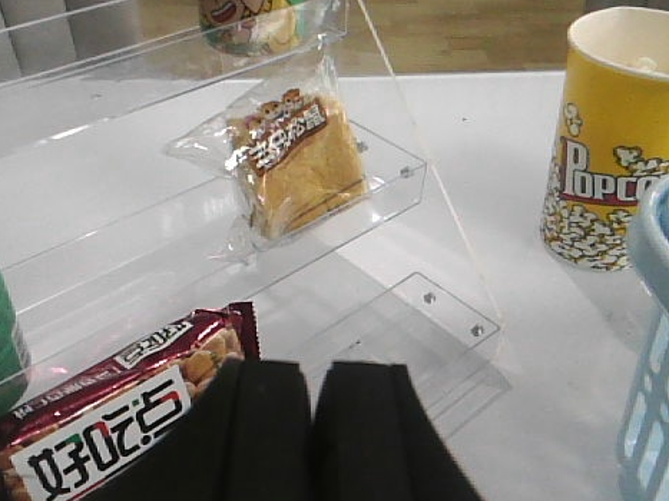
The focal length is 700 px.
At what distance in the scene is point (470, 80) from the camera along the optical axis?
0.834 meters

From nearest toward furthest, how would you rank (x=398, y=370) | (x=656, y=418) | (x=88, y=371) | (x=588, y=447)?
(x=398, y=370)
(x=88, y=371)
(x=656, y=418)
(x=588, y=447)

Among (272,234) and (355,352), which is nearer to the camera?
(272,234)

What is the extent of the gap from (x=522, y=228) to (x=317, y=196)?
257 mm

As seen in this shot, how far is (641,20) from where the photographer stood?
0.536 meters

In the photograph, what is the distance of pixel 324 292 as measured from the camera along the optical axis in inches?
21.68

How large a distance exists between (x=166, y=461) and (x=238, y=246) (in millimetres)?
335

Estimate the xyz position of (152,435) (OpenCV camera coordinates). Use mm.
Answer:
(-85, 86, 326)

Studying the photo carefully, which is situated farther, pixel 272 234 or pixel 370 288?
pixel 370 288

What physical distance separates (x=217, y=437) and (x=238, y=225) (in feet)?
1.134

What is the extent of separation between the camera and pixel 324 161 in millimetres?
428

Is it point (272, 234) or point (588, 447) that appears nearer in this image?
point (272, 234)

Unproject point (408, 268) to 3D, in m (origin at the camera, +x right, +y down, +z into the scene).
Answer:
(0.061, 0.015, 0.575)

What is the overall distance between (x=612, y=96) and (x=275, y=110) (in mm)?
234

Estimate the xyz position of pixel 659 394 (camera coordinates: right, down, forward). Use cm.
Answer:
(16.2, 7.2, 35.7)

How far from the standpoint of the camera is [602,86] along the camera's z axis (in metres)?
0.477

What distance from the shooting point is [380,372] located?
0.364ft

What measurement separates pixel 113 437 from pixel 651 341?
0.265 metres

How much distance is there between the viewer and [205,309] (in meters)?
0.368

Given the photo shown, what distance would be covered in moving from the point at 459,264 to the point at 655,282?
0.279m

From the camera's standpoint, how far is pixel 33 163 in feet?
2.282

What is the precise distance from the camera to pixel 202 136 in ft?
1.267

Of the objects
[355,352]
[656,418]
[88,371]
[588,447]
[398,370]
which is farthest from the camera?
[355,352]
